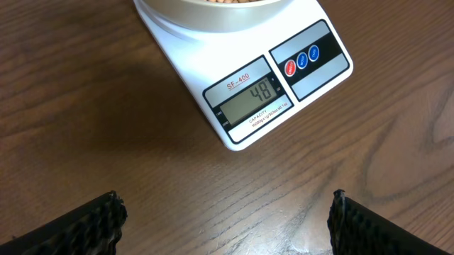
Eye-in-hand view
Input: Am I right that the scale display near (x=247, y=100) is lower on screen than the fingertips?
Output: no
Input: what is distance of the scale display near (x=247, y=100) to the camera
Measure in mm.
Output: 205 millimetres
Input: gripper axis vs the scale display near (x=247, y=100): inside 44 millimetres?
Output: yes
